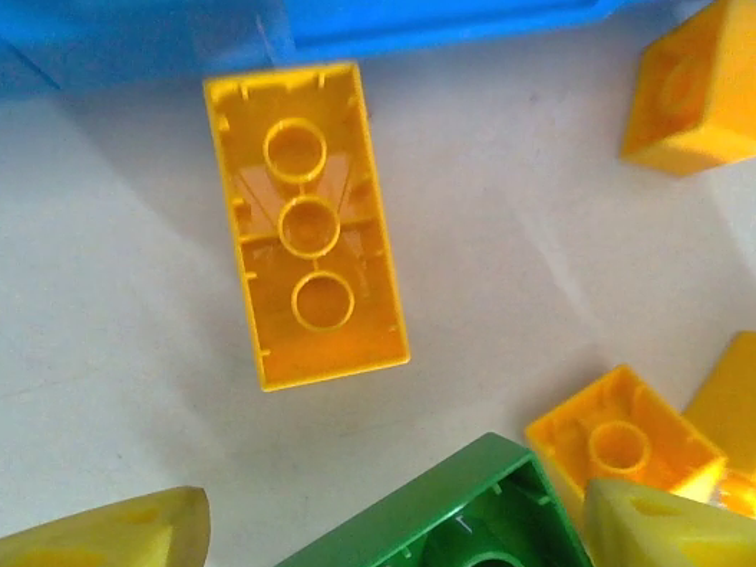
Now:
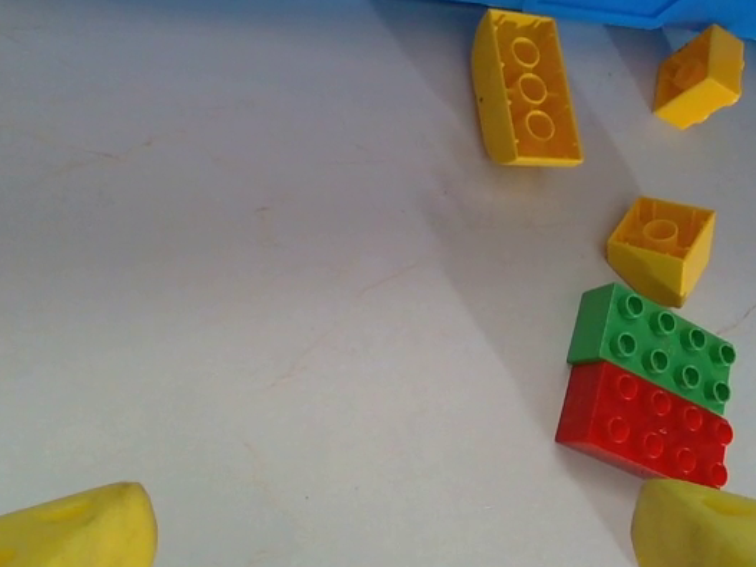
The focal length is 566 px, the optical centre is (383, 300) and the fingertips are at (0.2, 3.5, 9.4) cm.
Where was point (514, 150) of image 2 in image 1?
[261, 371]
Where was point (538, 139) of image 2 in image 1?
[319, 333]
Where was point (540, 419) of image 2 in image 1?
out of view
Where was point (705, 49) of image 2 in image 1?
[711, 44]
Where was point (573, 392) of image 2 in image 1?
out of view
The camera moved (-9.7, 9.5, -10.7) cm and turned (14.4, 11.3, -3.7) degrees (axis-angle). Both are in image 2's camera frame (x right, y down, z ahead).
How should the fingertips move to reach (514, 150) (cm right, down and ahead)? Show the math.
In image 1: (261, 371)
Lens distortion: small
With the camera's turn undone = (261, 371) rotated by (-14.4, -11.3, 3.7) degrees = (114, 521)
Shift in x = 114 − 514 = -400 px
Pixels from centre = 114 − 383 = -269 px
Depth = (focal length × move right − pixels from centre × move ahead) / shift = (566 × (-9.7) − (-269) × (-10.7)) / (-400) = (-5490.2 − 2878.3) / (-400) = -8368.5 / (-400) = 20.9 cm
Right of the camera = (x − centre x) × depth / focal length = (514 − 383) × 20.9 / 566 = 4.8 cm
Down from the camera = (y − centre y) × depth / focal length = (150 − 300) × 20.9 / 566 = -5.5 cm
From the fingertips = (right, down, depth) − fingertips = (4.8, -5.5, 20.9) − (0.2, 3.5, 9.4) = (4.6, -9.0, 11.5) cm
Between the fingers? no
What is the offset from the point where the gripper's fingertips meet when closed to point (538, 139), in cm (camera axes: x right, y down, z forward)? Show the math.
In image 1: (319, 333)
Lens distortion: small
With the camera's turn undone = (319, 333) rotated by (-14.4, -11.3, 3.7) degrees = (188, 478)
Shift in x = 188 − 538 = -350 px
Pixels from centre = 188 − 383 = -195 px
Depth = (focal length × move right − pixels from centre × move ahead) / shift = (566 × (-9.7) − (-195) × (-10.7)) / (-350) = (-5490.2 − 2086.5) / (-350) = -7576.7 / (-350) = 21.6 cm
Right of the camera = (x − centre x) × depth / focal length = (538 − 383) × 21.6 / 566 = 5.9 cm
Down from the camera = (y − centre y) × depth / focal length = (139 − 300) × 21.6 / 566 = -6.1 cm
From the fingertips = (right, down, depth) − fingertips = (5.9, -6.1, 21.6) − (0.2, 3.5, 9.4) = (5.7, -9.6, 12.2) cm
Between the fingers? no
